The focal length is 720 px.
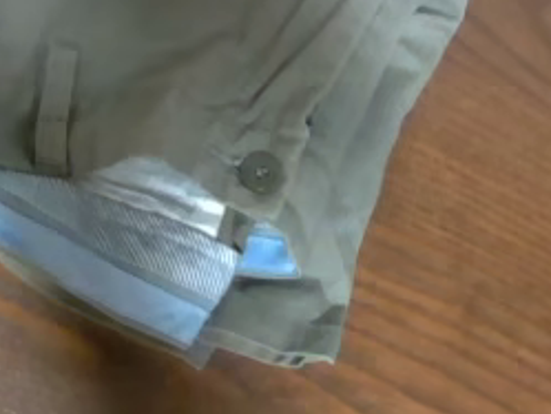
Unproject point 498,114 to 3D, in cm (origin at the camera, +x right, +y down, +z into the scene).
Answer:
(12.0, -5.0, 37.1)

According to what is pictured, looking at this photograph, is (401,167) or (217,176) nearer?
(217,176)

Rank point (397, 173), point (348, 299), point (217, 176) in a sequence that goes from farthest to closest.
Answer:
point (397, 173)
point (348, 299)
point (217, 176)

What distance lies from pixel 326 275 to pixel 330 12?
110mm

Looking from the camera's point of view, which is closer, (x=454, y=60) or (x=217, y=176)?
(x=217, y=176)

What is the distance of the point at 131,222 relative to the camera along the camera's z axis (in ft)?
0.87

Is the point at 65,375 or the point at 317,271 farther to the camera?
the point at 317,271

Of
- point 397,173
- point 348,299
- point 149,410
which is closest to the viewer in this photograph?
point 149,410

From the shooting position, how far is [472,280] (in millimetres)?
347

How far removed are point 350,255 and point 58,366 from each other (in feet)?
0.42

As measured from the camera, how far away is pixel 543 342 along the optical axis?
13.90 inches

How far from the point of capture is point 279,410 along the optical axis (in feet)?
1.00

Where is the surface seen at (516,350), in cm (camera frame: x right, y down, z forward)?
(12.1, 7.2, 34.7)

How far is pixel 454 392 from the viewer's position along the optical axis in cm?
33.2

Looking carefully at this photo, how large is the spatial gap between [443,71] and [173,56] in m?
0.15

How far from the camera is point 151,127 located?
0.26m

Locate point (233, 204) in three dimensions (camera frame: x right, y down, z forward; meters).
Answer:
(-0.014, -0.001, 0.267)

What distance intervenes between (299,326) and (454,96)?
0.15 meters

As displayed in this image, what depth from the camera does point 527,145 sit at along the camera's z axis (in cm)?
37.3

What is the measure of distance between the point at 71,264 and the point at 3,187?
0.110 ft

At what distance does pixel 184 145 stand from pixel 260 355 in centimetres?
9.6

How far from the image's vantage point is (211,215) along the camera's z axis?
27.1cm

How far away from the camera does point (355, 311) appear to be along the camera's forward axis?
32.5 centimetres
